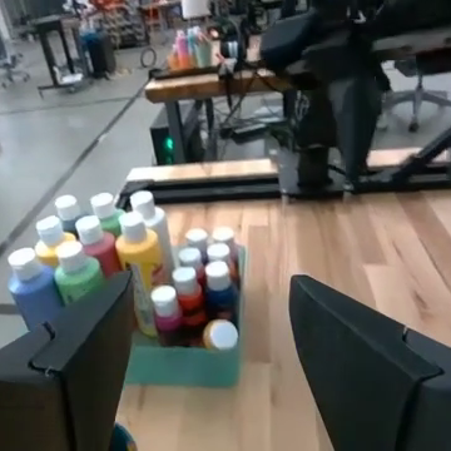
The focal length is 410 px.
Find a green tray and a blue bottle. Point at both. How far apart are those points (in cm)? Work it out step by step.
Green tray: pixel (191, 367), depth ≈ 42.5 cm
Blue bottle: pixel (31, 282), depth ≈ 42.2 cm
Difference across the image ≈ 18.9 cm
Depth difference = 42.5 - 42.2 = 0.3 cm
Straight-line distance = √(difference across the image² + depth difference²) = √(18.9² + 0.3²) = 18.9 cm
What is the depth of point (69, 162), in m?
3.392
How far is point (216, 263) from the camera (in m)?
0.462
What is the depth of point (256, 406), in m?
0.416
